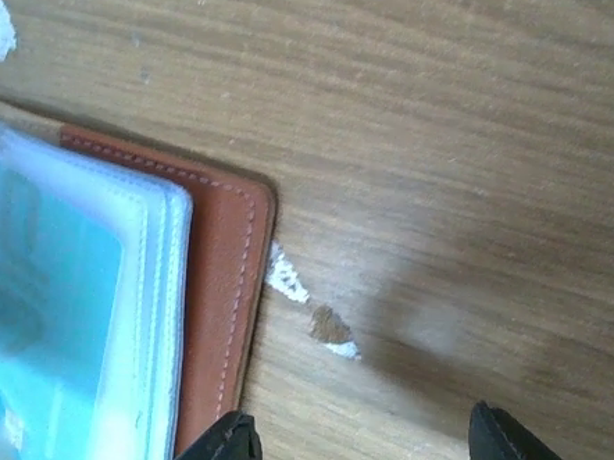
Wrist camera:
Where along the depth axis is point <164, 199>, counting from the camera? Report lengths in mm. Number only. 118
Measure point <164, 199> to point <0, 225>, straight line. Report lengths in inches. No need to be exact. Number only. 2
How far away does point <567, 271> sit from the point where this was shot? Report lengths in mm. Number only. 91
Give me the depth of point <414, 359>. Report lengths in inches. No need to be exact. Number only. 4
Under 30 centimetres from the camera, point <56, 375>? Yes
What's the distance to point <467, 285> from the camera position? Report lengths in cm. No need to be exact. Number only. 10
